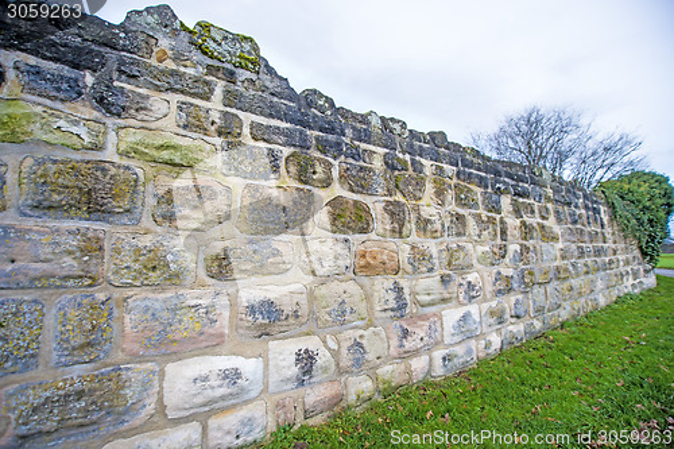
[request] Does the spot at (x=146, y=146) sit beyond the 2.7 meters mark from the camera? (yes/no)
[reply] No.
